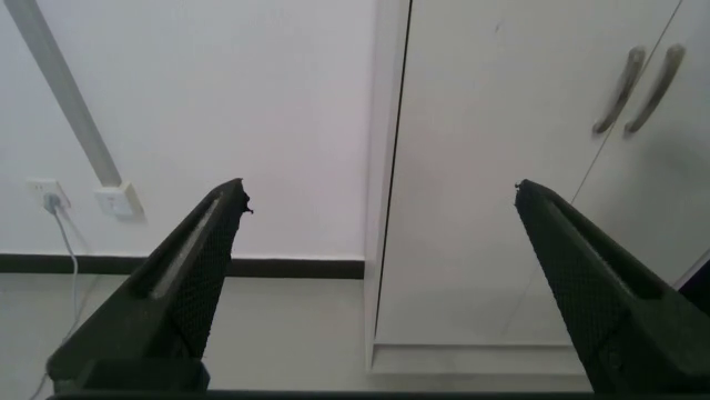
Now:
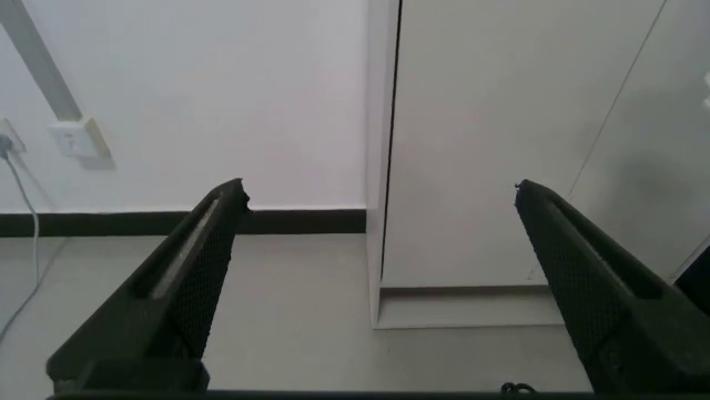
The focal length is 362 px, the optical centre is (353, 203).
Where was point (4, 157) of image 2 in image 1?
[53, 212]
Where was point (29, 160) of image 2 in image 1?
[72, 214]
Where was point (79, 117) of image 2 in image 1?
[119, 183]
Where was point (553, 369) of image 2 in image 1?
out of view
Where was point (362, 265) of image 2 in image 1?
[358, 309]
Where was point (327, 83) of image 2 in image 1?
[335, 166]
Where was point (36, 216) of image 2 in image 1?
[74, 257]
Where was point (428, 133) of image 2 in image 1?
[415, 248]
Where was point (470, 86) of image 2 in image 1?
[449, 220]
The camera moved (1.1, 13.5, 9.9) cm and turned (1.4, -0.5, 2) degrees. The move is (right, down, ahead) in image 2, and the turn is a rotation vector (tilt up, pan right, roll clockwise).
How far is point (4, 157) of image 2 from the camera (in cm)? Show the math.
Match in image 1: (53, 212)
Lens distortion: small
Without the rotation = (53, 212) rotated by (-1.4, 0.5, -2) degrees = (59, 231)
Disparity in y = 231 − 157 = 74 px
Pixels from centre = 231 − 203 = 28 px
Depth = (focal length × move down − pixels from centre × move ahead) / disparity = (362 × 13.5 − 28 × 9.9) / 74 = (4887 − 277.2) / 74 = 4609.8 / 74 = 62.3 cm
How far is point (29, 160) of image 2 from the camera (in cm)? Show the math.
Match in image 1: (72, 214)
Lens distortion: small
Without the rotation = (72, 214) rotated by (-1.4, 0.5, -2) degrees = (77, 232)
Disparity in y = 232 − 160 = 72 px
Pixels from centre = 232 − 203 = 29 px
Depth = (focal length × move down − pixels from centre × move ahead) / disparity = (362 × 13.5 − 29 × 9.9) / 72 = (4887 − 287.1) / 72 = 4599.9 / 72 = 63.9 cm
